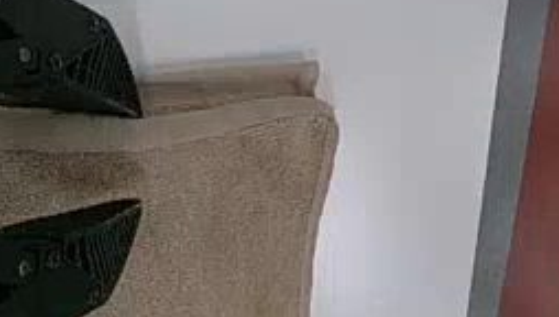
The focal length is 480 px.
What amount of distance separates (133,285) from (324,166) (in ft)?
0.374

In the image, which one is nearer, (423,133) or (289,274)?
(289,274)

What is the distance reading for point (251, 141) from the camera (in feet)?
0.772

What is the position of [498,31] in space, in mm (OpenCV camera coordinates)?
(155, -89, 328)

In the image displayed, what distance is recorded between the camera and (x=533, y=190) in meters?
2.138

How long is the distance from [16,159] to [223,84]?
0.090 metres

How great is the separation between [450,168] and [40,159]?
0.894ft

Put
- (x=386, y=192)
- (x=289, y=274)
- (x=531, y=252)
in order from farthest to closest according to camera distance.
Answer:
1. (x=531, y=252)
2. (x=386, y=192)
3. (x=289, y=274)

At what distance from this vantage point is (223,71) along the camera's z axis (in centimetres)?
22.3

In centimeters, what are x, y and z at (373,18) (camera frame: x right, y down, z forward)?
(5.3, -7.8, 26.5)

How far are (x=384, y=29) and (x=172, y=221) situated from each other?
15.7 centimetres

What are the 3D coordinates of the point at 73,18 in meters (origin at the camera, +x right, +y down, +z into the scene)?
(-0.064, -0.043, 0.151)

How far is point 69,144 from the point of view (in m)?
0.187

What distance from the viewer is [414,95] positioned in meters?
0.303

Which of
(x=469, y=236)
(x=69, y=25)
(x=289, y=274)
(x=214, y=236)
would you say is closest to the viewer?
(x=69, y=25)

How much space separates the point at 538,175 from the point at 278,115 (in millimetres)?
2230

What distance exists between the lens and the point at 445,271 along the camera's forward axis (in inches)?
15.42

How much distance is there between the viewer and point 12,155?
0.185m

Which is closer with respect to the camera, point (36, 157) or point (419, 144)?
point (36, 157)

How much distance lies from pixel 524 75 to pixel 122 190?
6.366 feet

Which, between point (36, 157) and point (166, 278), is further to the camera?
point (166, 278)

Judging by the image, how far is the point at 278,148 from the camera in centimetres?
24.4

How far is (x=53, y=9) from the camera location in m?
0.144
